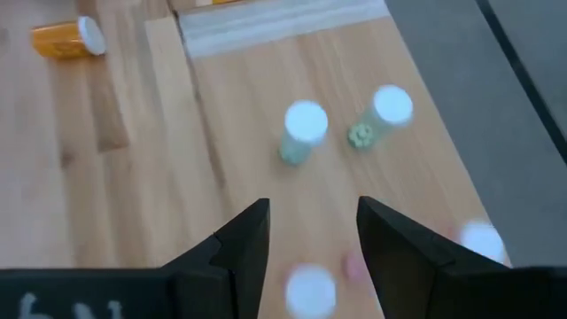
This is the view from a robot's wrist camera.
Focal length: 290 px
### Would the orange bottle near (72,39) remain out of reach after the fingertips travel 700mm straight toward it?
No.

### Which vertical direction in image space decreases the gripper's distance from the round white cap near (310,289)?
Down.

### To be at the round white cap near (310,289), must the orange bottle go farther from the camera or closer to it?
Closer.

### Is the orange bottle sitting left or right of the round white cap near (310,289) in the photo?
Left.

